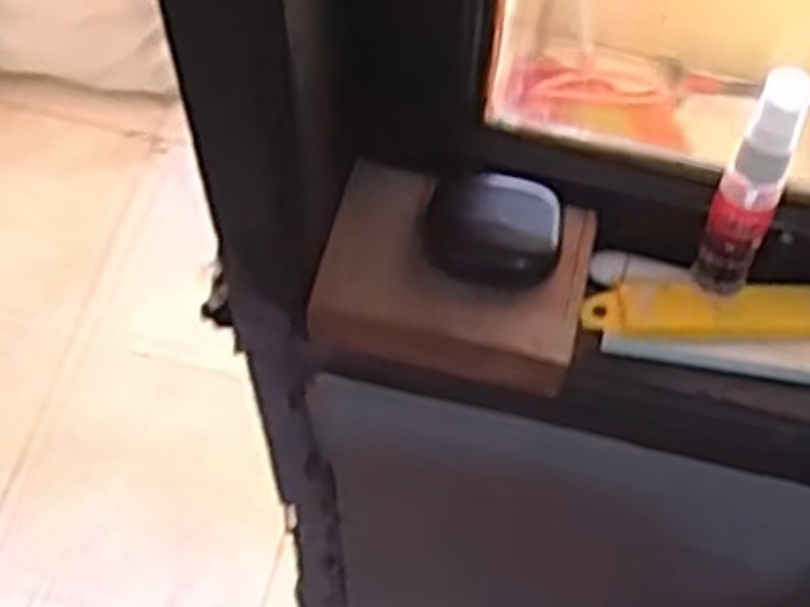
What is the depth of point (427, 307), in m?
0.473
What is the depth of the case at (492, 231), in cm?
47.6
